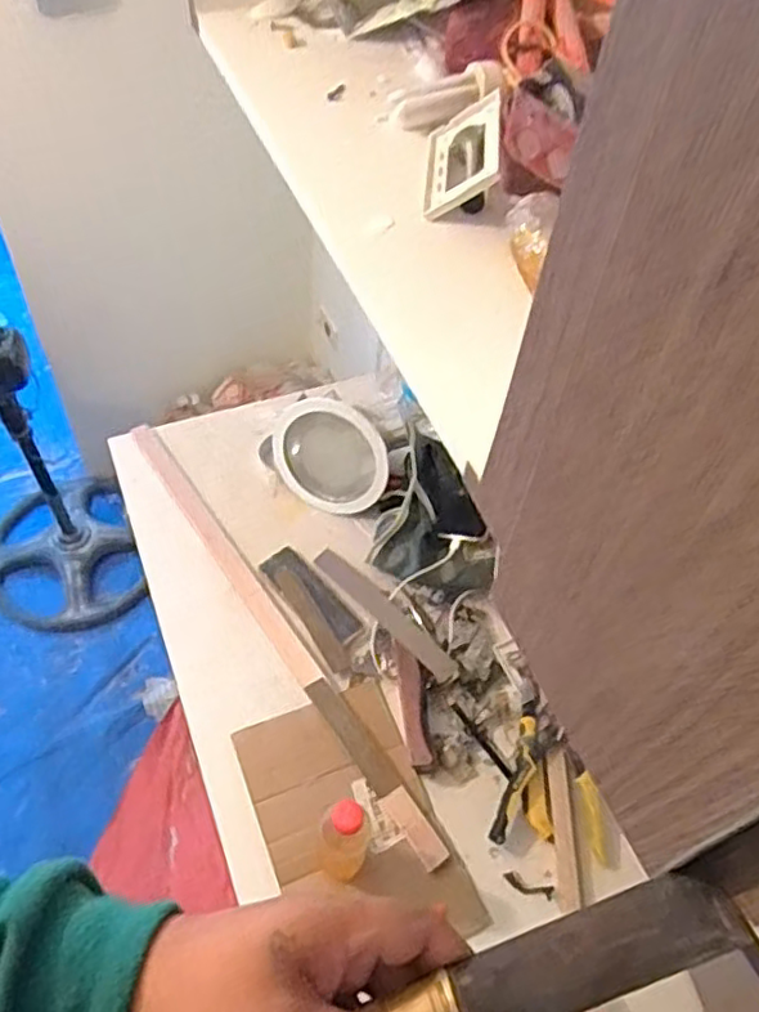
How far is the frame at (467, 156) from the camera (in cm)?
63.0
